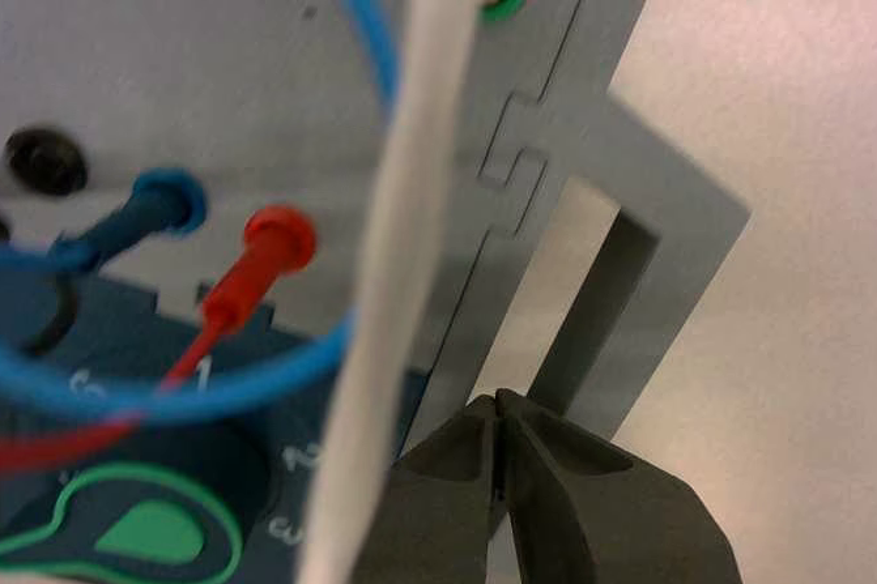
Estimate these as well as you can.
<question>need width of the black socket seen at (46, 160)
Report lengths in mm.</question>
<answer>About 17 millimeters.</answer>
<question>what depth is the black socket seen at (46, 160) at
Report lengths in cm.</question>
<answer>Close to 11.6 centimeters.</answer>
